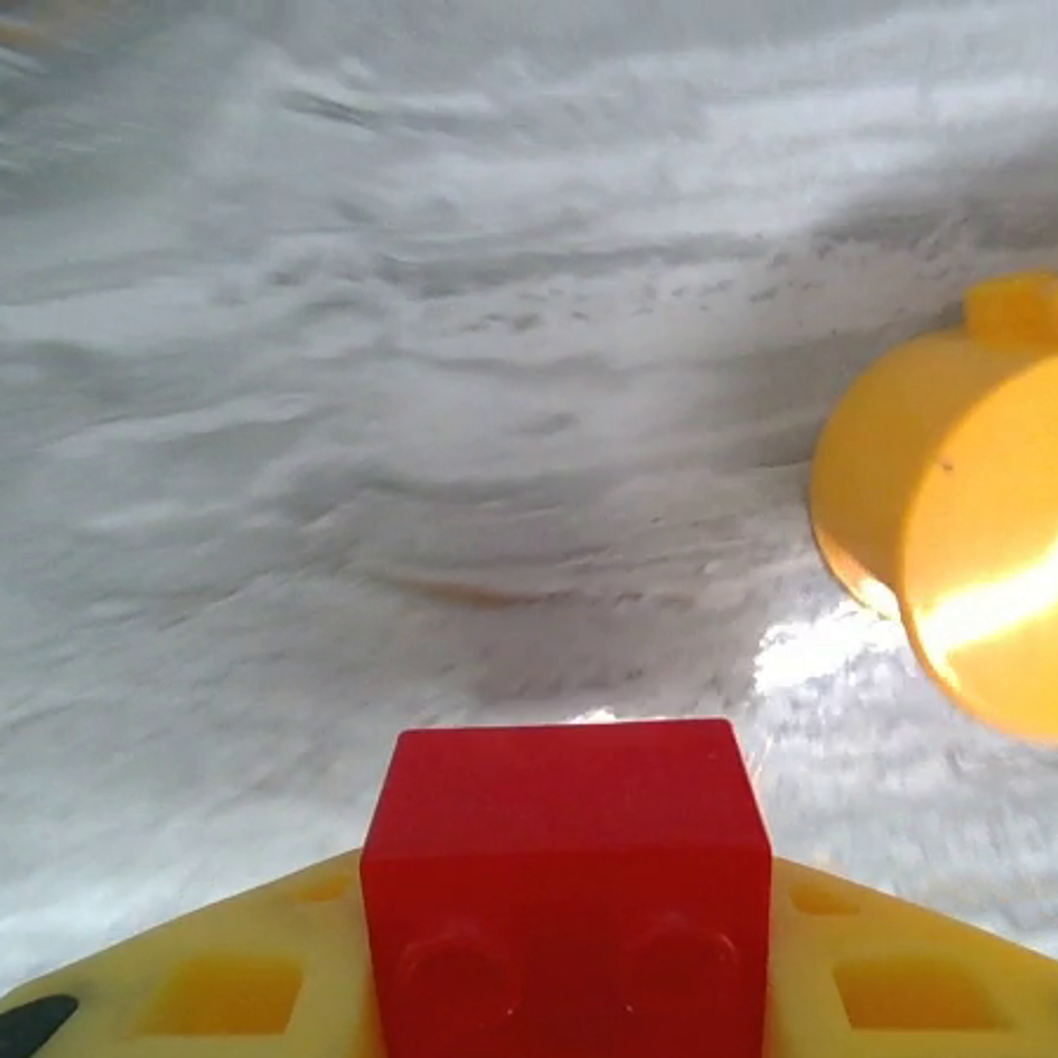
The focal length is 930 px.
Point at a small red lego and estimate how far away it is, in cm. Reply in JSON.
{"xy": [565, 882], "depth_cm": 6.9}
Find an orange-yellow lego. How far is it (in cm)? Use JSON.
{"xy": [1056, 480], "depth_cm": 8.2}
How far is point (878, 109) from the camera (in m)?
0.101
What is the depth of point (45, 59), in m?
0.099
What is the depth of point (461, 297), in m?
0.107
